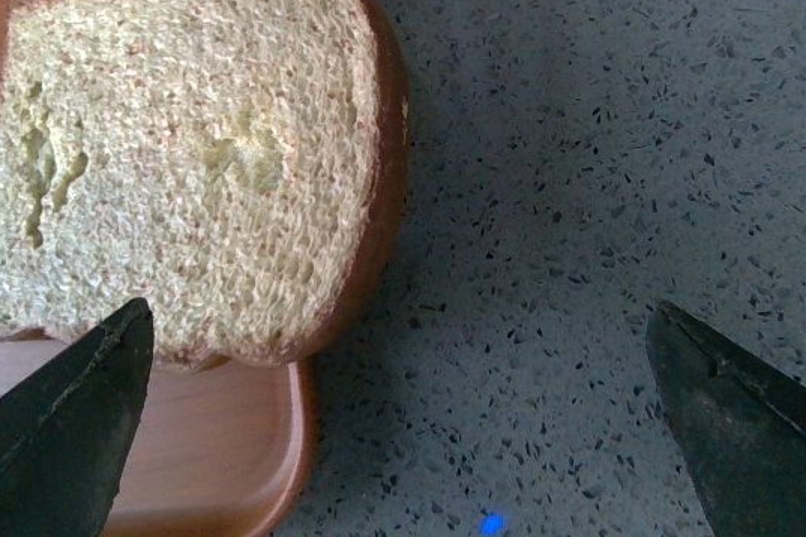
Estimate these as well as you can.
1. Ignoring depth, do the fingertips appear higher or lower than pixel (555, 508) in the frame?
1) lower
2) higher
2)
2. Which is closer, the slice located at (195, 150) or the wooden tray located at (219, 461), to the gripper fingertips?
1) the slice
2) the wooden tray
1)
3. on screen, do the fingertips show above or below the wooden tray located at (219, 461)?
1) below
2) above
2)
